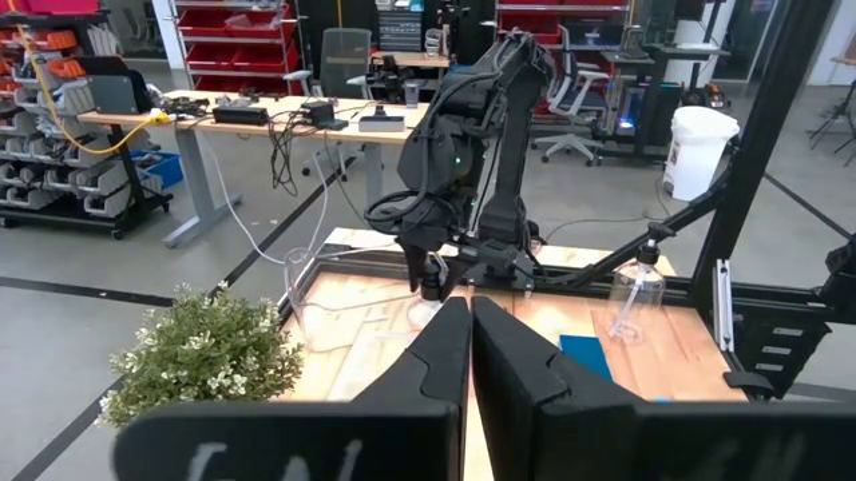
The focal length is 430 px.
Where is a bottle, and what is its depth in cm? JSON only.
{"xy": [637, 291], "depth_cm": 68.5}
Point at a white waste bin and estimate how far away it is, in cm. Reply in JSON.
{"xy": [705, 127], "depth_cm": 294.5}
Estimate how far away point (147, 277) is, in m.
2.35
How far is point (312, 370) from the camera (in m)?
0.65
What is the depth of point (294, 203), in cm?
315.1
